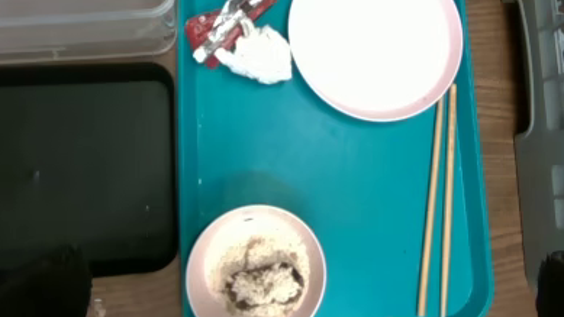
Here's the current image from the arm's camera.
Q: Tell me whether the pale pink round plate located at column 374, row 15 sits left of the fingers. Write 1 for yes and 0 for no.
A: 0
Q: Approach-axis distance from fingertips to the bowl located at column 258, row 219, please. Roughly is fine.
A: 27 cm.
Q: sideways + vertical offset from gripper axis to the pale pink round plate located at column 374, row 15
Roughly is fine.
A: You'd move 6 cm right and 7 cm down.
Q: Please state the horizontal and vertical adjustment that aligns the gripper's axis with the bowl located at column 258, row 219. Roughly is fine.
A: The sideways and vertical offset from the gripper's axis to the bowl located at column 258, row 219 is 5 cm left and 21 cm down.
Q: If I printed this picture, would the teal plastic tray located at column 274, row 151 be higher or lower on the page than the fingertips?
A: In the picture, the teal plastic tray located at column 274, row 151 appears higher than the fingertips.
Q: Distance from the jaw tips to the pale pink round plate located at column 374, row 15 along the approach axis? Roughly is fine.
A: 42 cm along the approach axis.
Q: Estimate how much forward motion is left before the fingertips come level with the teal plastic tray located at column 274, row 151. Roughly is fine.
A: The teal plastic tray located at column 274, row 151: 33 cm.
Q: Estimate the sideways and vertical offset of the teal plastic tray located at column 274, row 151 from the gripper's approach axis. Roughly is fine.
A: Shift 4 cm left and 18 cm down.
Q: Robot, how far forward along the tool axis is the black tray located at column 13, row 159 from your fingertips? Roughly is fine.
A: It's 29 cm.
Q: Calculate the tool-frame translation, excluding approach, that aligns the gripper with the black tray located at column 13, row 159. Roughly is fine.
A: It's 28 cm left and 16 cm down in the gripper's frame.
